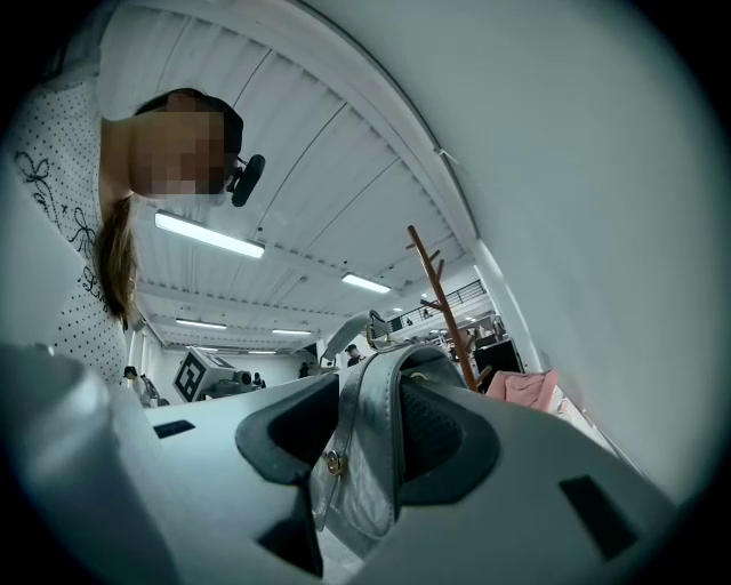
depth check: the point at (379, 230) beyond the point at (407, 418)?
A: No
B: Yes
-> B
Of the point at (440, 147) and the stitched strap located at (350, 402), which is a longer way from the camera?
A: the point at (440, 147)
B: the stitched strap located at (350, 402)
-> A
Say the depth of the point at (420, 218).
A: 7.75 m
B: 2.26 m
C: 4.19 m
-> B
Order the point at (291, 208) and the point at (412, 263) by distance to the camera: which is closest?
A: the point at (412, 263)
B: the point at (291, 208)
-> B
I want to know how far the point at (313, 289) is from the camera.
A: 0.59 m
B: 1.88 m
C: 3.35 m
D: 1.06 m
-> C
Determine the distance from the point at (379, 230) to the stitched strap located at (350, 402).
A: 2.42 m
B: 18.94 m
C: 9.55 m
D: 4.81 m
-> A
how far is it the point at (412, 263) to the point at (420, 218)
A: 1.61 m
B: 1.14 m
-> B
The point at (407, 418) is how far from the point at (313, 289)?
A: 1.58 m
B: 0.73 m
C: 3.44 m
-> C
